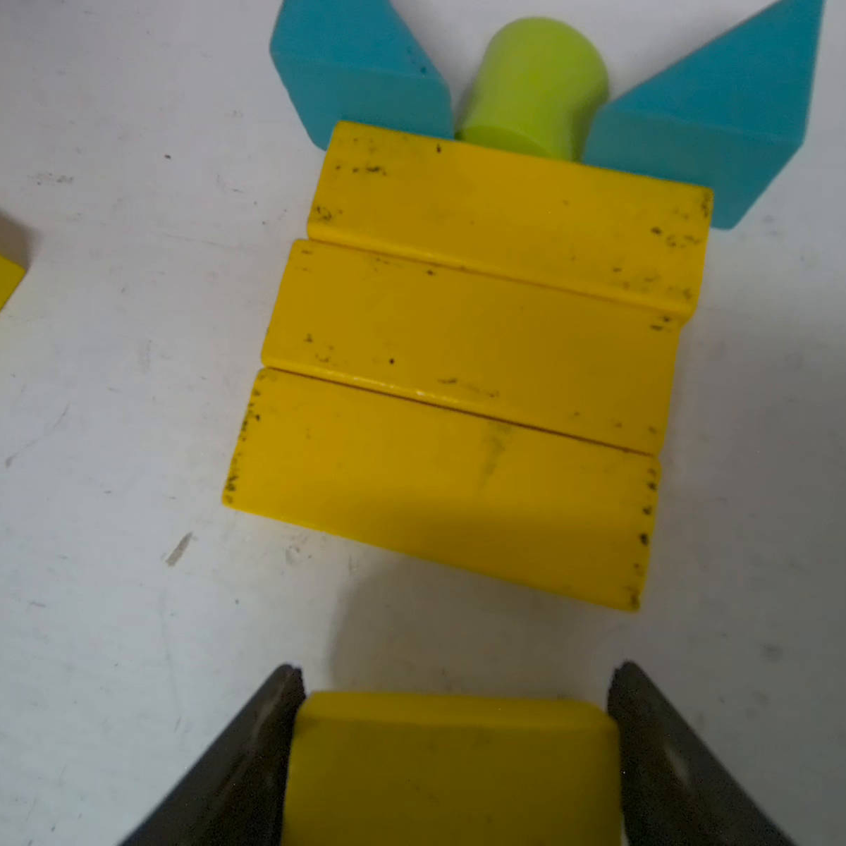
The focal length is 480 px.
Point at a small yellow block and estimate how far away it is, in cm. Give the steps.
Location: (407, 770)
Edge pixels: (289, 769), (619, 769)
Span in the image = 619 - 289 = 330 px
True span ~ 5.8 cm
Depth = focal length * true span / span in the image = 480 * 5.8 / 330 = 8.4 cm
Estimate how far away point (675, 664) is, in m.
0.105
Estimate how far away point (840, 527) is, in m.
0.108
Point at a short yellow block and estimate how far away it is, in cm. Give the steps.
Location: (524, 354)
Edge pixels: (279, 296), (671, 386)
Span in the image = sqrt((671 - 279)**2 + (386 - 296)**2) = 402 px
True span ~ 8.9 cm
Depth = focal length * true span / span in the image = 480 * 8.9 / 402 = 10.6 cm
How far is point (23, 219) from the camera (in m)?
0.132
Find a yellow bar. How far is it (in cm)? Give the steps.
Location: (562, 224)
Edge pixels: (322, 173), (704, 256)
Span in the image = sqrt((704 - 322)**2 + (256 - 173)**2) = 391 px
True span ~ 8.9 cm
Depth = focal length * true span / span in the image = 480 * 8.9 / 391 = 10.9 cm
